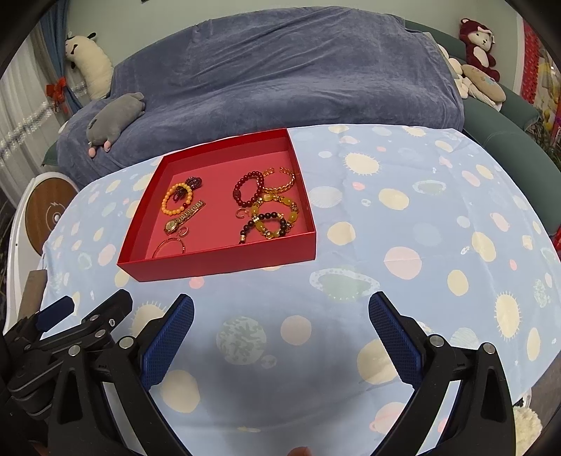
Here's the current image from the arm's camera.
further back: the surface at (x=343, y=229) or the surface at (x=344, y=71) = the surface at (x=344, y=71)
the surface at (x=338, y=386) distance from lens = 0.157 meters
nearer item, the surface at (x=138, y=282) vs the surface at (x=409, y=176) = the surface at (x=138, y=282)
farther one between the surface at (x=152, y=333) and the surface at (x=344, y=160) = the surface at (x=344, y=160)
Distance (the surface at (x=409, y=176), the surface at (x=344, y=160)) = 0.116 meters
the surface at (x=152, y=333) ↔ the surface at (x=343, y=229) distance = 0.237 meters
